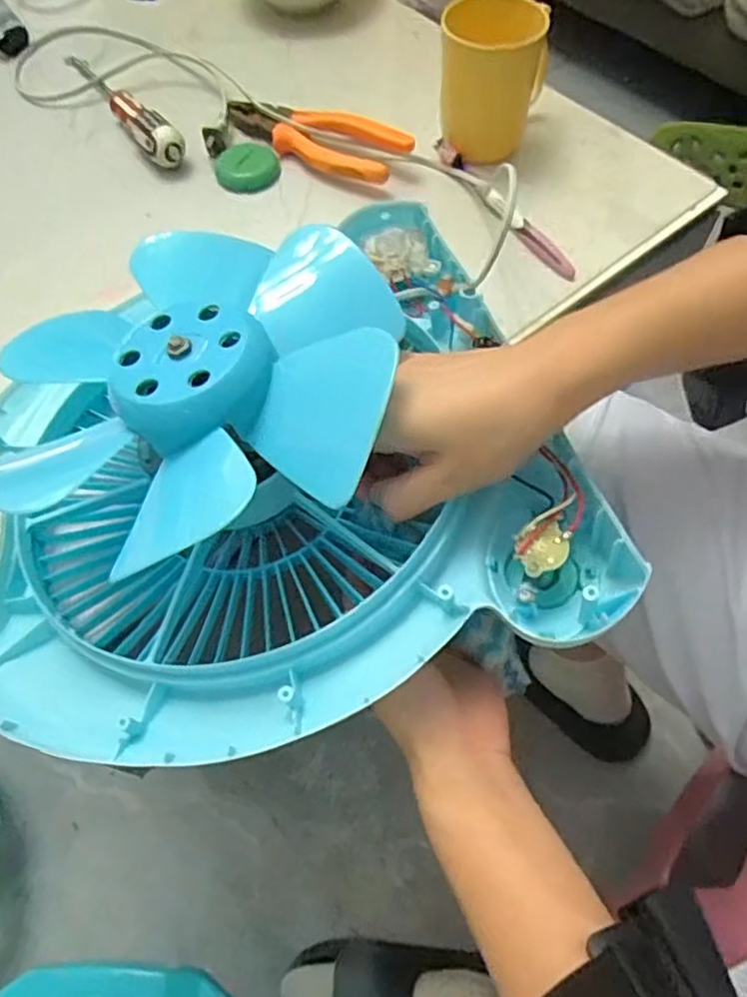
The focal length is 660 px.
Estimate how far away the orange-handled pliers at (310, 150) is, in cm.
60.2
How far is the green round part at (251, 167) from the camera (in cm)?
60.0
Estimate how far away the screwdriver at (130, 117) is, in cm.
63.8
